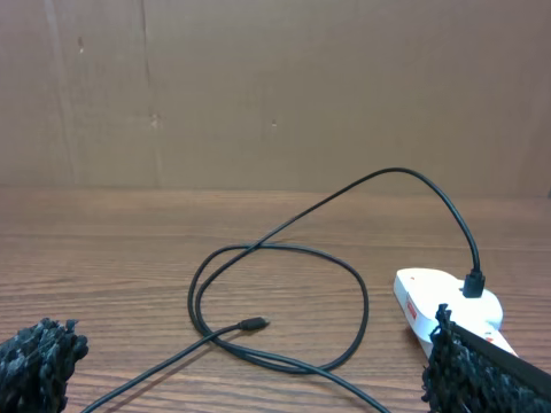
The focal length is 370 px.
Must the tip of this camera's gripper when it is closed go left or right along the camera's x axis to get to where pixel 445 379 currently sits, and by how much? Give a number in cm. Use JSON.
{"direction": "right", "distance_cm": 4.6}

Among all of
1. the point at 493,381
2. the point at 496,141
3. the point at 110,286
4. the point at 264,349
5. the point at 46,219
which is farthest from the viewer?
the point at 496,141

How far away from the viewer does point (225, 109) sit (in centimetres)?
58.4

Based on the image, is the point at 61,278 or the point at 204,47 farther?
the point at 204,47

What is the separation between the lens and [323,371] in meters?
0.301

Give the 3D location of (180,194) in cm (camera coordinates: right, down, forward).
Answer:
(-15.8, -2.0, 61.3)

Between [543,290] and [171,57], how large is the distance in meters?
0.563

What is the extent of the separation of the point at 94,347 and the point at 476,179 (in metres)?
0.617

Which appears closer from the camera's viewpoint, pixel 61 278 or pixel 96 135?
pixel 61 278

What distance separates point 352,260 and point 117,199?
1.255ft

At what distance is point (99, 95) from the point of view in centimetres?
56.9

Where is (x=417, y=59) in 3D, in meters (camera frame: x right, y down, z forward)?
(0.209, -0.218, 0.560)

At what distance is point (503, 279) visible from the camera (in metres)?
0.436

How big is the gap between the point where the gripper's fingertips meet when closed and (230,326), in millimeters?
259

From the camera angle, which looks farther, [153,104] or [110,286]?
[153,104]

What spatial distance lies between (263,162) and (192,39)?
216mm

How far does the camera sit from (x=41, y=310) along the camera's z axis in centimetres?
35.5

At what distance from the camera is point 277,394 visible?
288mm

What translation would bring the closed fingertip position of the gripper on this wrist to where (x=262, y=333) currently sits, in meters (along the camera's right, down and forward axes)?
(-0.007, 0.082, 0.248)

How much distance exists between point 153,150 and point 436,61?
1.512 feet

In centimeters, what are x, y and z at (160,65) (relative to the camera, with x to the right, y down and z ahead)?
(-17.5, -21.3, 55.4)

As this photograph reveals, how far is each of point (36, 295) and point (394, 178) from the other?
543 mm

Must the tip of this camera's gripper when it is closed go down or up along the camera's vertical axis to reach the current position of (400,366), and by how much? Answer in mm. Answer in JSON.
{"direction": "down", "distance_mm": 100}

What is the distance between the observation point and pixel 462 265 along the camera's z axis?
1.503 ft

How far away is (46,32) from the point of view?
0.529m

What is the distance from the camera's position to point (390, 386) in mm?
301

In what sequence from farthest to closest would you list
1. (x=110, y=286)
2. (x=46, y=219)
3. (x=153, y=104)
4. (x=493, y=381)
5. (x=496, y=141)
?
(x=496, y=141)
(x=153, y=104)
(x=46, y=219)
(x=110, y=286)
(x=493, y=381)
